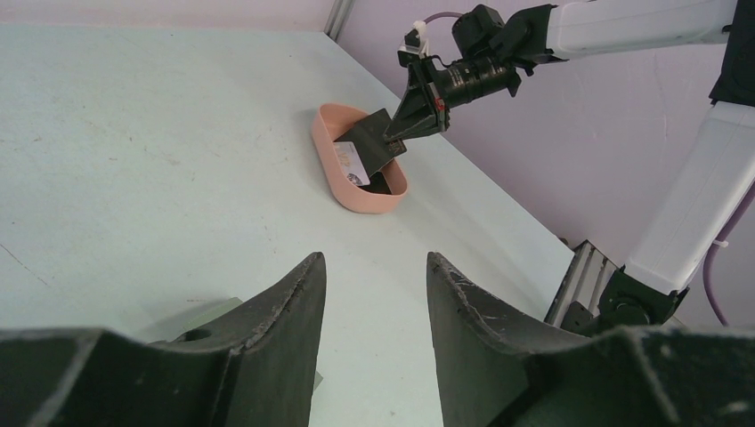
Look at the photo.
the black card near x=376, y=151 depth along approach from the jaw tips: 13.6in
